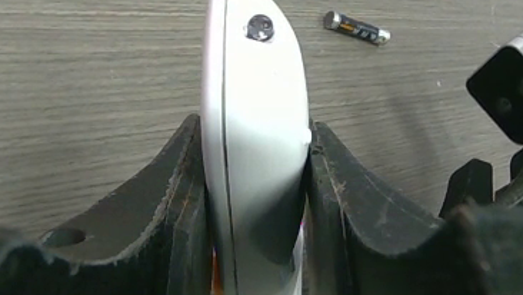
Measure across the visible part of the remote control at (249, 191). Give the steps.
Physical size ~ 2.0 cm
Opposite edges: (207, 191), (305, 191)
Size in the image = 305 - 207 = 98 px
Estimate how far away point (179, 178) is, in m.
0.106
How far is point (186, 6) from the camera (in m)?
0.260
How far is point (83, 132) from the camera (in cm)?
20.3
